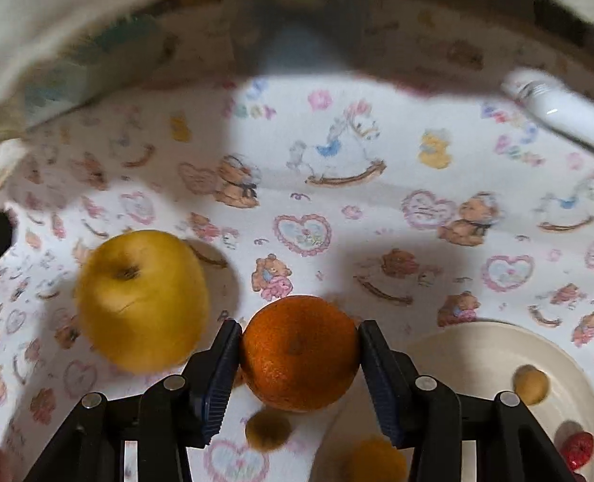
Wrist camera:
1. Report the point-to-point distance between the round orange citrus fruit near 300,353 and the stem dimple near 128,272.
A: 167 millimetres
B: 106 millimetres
B: 106 millimetres
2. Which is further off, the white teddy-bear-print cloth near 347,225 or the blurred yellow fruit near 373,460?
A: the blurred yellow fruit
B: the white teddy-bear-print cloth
B: the white teddy-bear-print cloth
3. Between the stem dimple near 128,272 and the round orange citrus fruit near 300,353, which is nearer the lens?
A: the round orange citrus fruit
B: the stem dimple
A: the round orange citrus fruit
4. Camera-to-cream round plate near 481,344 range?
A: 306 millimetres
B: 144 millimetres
B: 144 millimetres
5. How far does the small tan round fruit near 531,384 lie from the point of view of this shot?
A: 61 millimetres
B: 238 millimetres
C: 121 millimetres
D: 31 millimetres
C: 121 millimetres
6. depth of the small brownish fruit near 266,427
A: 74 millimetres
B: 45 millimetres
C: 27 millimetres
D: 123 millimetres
D: 123 millimetres
